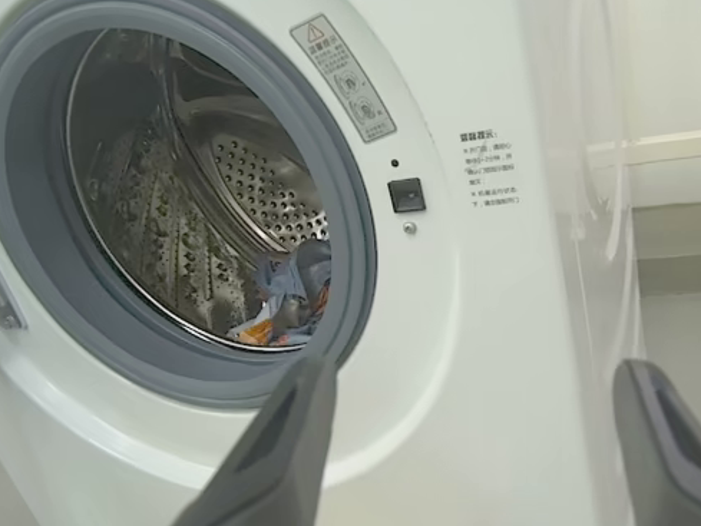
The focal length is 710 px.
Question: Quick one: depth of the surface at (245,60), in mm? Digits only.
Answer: 443

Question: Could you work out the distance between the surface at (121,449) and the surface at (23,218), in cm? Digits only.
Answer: 21.5

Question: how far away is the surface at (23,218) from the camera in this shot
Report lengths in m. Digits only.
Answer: 0.594

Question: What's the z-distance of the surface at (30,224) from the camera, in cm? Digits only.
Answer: 60.1

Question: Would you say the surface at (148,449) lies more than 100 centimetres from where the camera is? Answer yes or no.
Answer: No

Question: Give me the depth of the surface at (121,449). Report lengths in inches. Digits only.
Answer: 25.6

